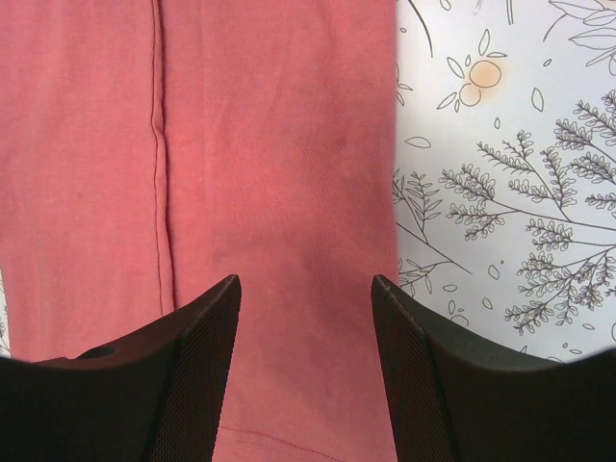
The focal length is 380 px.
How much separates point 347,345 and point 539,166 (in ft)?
0.403

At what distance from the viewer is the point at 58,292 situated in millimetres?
242

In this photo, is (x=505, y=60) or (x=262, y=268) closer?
(x=505, y=60)

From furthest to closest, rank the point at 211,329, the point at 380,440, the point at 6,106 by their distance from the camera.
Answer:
the point at 6,106 > the point at 380,440 > the point at 211,329

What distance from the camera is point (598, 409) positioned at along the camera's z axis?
0.122 feet

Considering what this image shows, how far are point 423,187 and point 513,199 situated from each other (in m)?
0.039

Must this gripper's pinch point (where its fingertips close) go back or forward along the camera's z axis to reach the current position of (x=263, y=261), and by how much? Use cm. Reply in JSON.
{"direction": "forward", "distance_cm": 5.5}

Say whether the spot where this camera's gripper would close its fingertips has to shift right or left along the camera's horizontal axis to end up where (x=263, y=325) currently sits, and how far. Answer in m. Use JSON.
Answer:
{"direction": "left", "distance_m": 0.024}

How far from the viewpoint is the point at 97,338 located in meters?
0.237

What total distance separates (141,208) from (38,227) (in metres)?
0.079

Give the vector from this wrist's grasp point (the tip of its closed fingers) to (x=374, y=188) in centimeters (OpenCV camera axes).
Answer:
(3.3, -4.1, 3.1)

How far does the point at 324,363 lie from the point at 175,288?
3.81 inches

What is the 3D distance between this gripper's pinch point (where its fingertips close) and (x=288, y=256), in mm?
52

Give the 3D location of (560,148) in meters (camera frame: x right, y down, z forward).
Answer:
(0.107, -0.037, 0.158)

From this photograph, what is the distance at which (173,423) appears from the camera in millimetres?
78

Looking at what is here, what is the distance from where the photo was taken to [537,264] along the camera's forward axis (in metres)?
0.167

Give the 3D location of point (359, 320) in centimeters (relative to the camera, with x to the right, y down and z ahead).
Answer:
(2.6, 4.3, 19.3)

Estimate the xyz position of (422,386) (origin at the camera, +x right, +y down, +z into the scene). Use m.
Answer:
(0.025, 0.034, 0.084)

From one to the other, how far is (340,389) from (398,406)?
0.339 feet

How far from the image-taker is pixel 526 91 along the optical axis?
6.25 inches

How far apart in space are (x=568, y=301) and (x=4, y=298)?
0.346 meters

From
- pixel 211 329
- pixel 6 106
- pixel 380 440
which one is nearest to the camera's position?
pixel 211 329

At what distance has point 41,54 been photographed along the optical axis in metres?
0.221

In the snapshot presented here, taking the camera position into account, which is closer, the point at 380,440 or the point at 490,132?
the point at 490,132

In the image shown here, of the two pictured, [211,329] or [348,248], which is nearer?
[211,329]

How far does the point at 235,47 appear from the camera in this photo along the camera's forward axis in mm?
187

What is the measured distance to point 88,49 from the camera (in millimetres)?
213
